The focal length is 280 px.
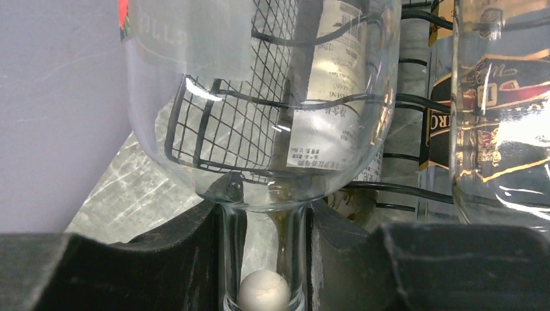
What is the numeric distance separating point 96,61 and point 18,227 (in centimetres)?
21.3

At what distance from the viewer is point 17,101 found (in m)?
0.265

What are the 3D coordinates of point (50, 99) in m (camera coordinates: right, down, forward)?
(-0.234, -0.056, 0.284)

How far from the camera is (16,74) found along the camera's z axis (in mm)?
256

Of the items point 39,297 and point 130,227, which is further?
point 130,227

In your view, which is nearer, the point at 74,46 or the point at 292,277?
the point at 292,277

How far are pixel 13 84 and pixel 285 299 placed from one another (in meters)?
0.317

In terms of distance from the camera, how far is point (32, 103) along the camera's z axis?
0.274 m

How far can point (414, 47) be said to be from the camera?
24.6 centimetres

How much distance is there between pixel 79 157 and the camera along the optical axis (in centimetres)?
33.2

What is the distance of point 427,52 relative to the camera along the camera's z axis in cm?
23.7

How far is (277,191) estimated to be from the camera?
0.097 metres

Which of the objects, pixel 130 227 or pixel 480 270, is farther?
pixel 130 227

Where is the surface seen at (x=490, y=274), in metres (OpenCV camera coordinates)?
(0.023, 0.013, 0.030)

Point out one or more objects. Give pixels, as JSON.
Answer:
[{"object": "clear glass wine bottle", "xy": [259, 96]}, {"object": "black wire wine rack", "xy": [401, 100]}]

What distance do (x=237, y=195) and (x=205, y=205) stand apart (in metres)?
0.018

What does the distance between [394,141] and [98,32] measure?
310 millimetres

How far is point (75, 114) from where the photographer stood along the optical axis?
308 millimetres
